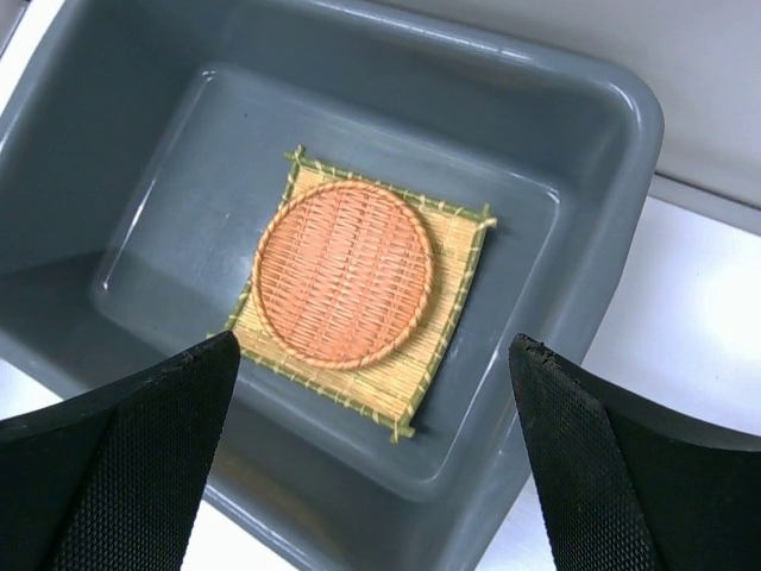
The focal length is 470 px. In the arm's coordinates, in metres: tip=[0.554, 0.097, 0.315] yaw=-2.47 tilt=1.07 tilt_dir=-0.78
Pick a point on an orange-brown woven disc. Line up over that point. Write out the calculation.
Orange-brown woven disc: pixel (345, 274)
Going straight down, the gripper lands at: (457, 361)
Offset right in the picture ≈ -0.098 m
Offset up in the picture ≈ 0.079 m
Picture right, in the arm's axes = (cos(yaw), sin(yaw)) = (cos(-2.47), sin(-2.47)) = (-0.783, -0.622)
Picture up, in the arm's axes = (-sin(yaw), cos(yaw)) = (0.622, -0.783)
Move = offset right × picture right + offset up × picture up = -0.098 × (-0.783, -0.622) + 0.079 × (0.622, -0.783) = (0.126, -0.001) m
New position = tip + move = (0.554, 0.097) + (0.126, -0.001) = (0.680, 0.096) m
Distance to move = √(0.126² + (-0.001)²) = 0.126 m
Lined up to begin with (within 0.02 m)? 0.126 ≥ 0.02, so no
